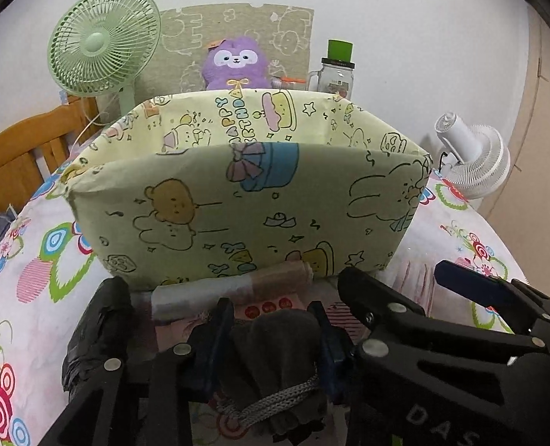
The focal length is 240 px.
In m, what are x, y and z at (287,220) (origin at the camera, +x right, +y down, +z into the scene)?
(0.006, -0.001, 0.114)

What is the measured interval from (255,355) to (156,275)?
80 millimetres

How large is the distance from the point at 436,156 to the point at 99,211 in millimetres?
1008

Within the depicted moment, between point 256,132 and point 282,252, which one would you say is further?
point 256,132

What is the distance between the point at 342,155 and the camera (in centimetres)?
9.6

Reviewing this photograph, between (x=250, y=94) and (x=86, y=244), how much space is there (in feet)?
0.695

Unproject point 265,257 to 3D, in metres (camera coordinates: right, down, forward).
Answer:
(-0.005, 0.019, 0.130)

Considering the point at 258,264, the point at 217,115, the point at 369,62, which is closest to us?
the point at 258,264

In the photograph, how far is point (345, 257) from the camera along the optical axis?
144 mm

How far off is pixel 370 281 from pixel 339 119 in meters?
0.168

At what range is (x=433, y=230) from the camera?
21.6 centimetres

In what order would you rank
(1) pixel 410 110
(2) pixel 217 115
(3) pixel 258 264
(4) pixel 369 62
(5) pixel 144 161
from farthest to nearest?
(1) pixel 410 110
(4) pixel 369 62
(2) pixel 217 115
(3) pixel 258 264
(5) pixel 144 161

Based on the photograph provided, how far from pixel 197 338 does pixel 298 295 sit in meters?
0.069

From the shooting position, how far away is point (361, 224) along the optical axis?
0.412 ft

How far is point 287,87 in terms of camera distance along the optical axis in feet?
1.521

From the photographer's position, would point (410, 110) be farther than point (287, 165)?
Yes

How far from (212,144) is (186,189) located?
0.151m

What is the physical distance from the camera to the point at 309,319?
91 millimetres

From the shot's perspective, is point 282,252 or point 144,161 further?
point 282,252

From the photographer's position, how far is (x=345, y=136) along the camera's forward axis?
0.647 ft

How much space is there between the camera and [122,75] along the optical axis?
0.287 m

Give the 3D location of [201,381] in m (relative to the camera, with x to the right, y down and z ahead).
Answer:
(-0.023, 0.050, 0.060)

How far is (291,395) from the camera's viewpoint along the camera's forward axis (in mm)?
73
